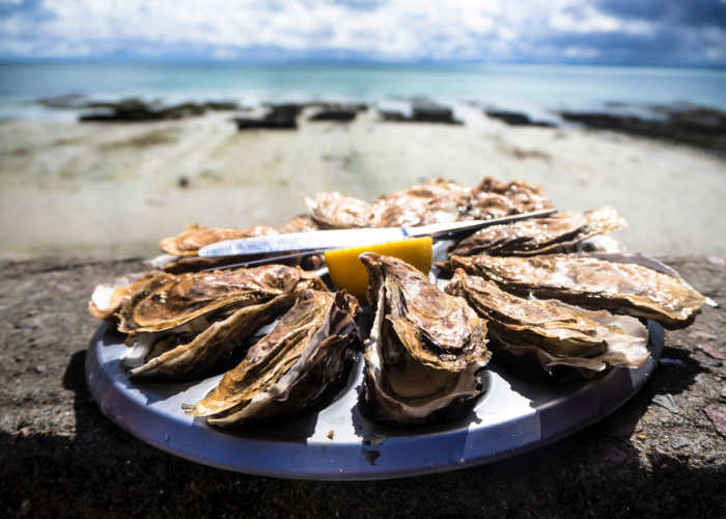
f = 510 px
- What's the depth to the oyster at (592, 283), in cm?
- 24.6 centimetres
- Checking: how far is the lemon wedge at (358, 272) from my camera right now, in cm?
- 25.6 centimetres
- The oyster knife at (351, 237) and the round metal plate at (356, 434): which of them is farther from the lens?
- The oyster knife
- What's the z-distance of pixel (580, 412) from the camera, in cm?
- 19.8 centimetres
